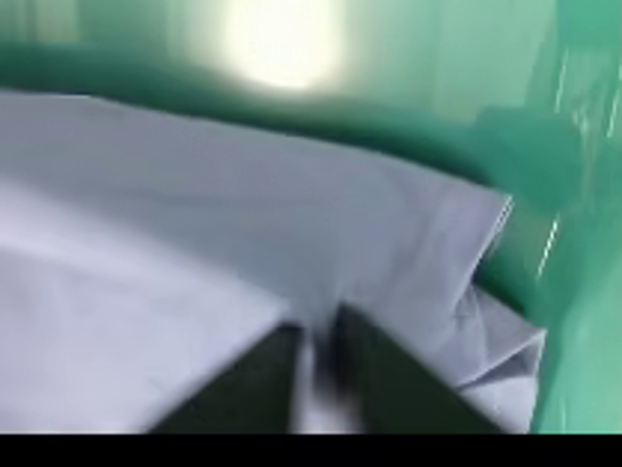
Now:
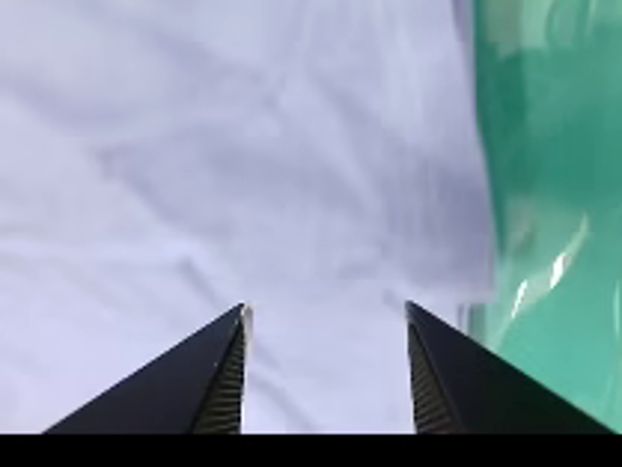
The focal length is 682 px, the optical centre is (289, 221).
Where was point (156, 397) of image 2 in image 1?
on the gripper
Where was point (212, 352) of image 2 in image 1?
on the gripper
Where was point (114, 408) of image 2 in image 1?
on the gripper
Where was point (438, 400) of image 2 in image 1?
on the gripper
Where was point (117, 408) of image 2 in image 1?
on the gripper
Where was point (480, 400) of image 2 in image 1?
on the gripper
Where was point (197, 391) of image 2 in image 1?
on the gripper
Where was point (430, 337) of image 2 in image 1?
on the gripper
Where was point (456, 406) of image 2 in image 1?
on the gripper
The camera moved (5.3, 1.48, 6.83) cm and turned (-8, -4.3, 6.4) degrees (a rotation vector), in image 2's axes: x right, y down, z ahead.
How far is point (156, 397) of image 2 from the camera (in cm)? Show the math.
Same point in image 1: it moves with the camera, so can't triangulate
Depth by eye: about 11.6 cm
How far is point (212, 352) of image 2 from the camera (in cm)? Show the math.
Same point in image 1: it moves with the camera, so can't triangulate
Depth by eye: about 13.6 cm
